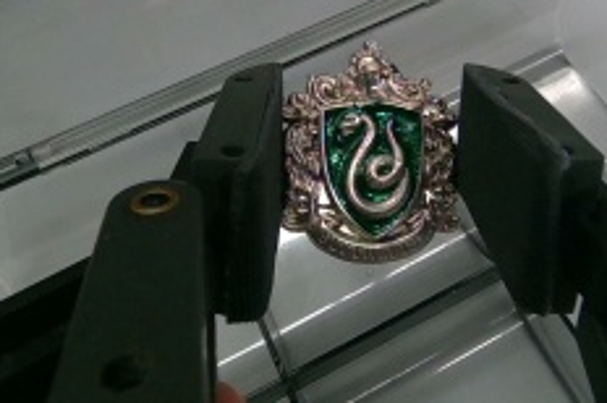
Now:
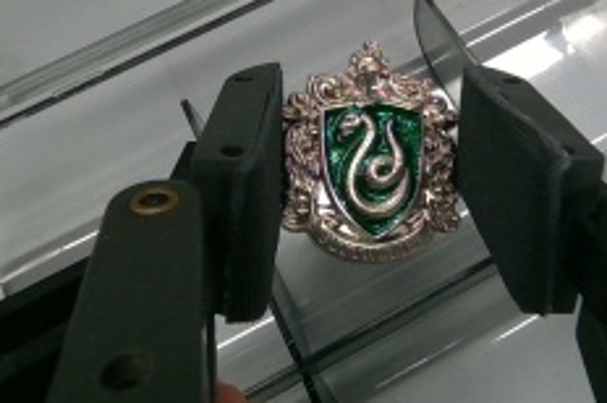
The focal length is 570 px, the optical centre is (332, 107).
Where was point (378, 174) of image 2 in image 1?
moved
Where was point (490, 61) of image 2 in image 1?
hidden
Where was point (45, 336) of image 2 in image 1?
on the gripper
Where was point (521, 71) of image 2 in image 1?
hidden
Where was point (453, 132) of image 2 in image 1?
on the gripper
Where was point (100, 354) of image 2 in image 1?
on the gripper
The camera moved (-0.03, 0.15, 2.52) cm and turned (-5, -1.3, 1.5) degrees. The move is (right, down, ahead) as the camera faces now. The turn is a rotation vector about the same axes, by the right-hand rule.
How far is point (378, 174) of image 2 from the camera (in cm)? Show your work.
Same point in image 1: it moved, so can't triangulate
Depth by eye: about 9.7 cm
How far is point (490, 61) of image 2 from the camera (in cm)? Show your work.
Same point in image 1: hidden, so can't triangulate
Depth by eye: about 14.7 cm
